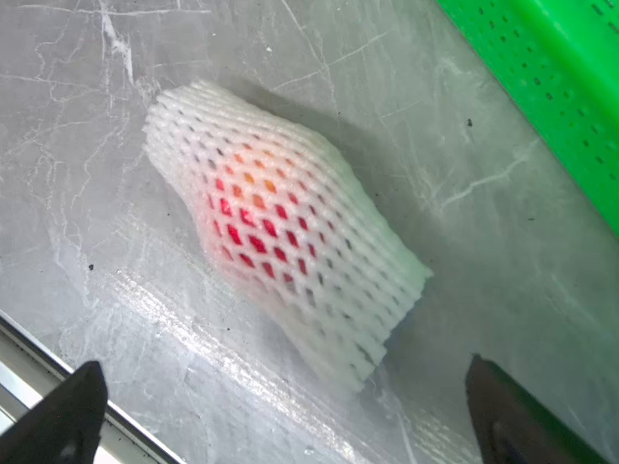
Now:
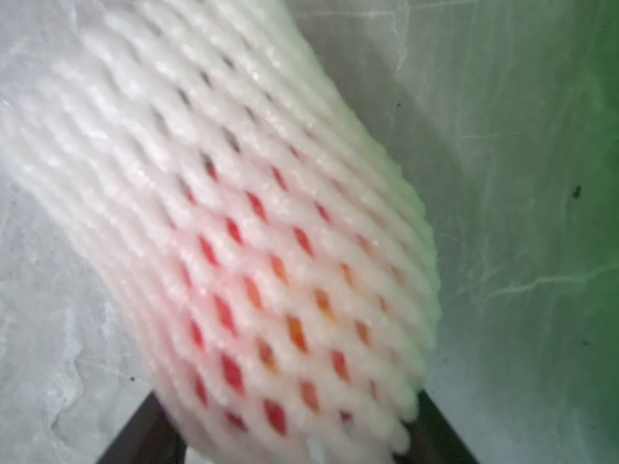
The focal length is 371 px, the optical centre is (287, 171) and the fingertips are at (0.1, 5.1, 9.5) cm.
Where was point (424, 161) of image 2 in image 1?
[365, 138]
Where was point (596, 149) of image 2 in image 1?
[469, 95]
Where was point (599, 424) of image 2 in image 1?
[579, 280]
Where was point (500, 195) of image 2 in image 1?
[420, 141]
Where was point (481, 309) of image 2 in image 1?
[441, 216]
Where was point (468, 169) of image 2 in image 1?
[394, 133]
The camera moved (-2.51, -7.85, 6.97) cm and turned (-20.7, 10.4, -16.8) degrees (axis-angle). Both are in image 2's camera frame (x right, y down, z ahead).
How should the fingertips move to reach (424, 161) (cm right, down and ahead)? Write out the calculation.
In image 1: (365, 138)
Lens distortion: small
Without the rotation = (365, 138) rotated by (20.7, -10.4, 16.8) degrees = (328, 13)
Parallax in y = 13 - 161 = -148 px
Pixels from centre = 13 - 171 = -158 px
Depth = (focal length * move down - pixels from centre * move ahead) / parallax = (371 * (-7.85) - (-158) * 6.97) / (-148) = (-2912.35 - (-1101.26)) / (-148) = -1811.09 / (-148) = 12.2 cm
Right of the camera = (x - centre x) * depth / focal length = (424 - 287) * 12.2 / 371 = 4.5 cm
Down from the camera = (y - centre y) * depth / focal length = (161 - 171) * 12.2 / 371 = -0.3 cm
From the fingertips = (right, down, depth) - fingertips = (4.5, -0.3, 12.2) - (0.1, 5.1, 9.5) = (4.4, -5.4, 2.7) cm
Would closing now pinch that exact spot? no
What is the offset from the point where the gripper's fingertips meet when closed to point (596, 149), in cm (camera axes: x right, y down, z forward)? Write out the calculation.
In image 1: (469, 95)
Lens distortion: small
Without the rotation = (469, 95) rotated by (20.7, -10.4, 16.8) degrees = (442, 4)
Parallax in x = 442 - 596 = -154 px
Pixels from centre = 442 - 287 = 155 px
Depth = (focal length * move right - pixels from centre * move ahead) / parallax = (371 * (-2.51) - 155 * 6.97) / (-154) = (-931.21 - 1080.35) / (-154) = -2011.56 / (-154) = 13.1 cm
Right of the camera = (x - centre x) * depth / focal length = (596 - 287) * 13.1 / 371 = 10.9 cm
Down from the camera = (y - centre y) * depth / focal length = (149 - 171) * 13.1 / 371 = -0.8 cm
From the fingertips = (right, down, depth) - fingertips = (10.9, -0.8, 13.1) - (0.1, 5.1, 9.5) = (10.8, -5.9, 3.6) cm
Would closing now pinch that exact spot? no
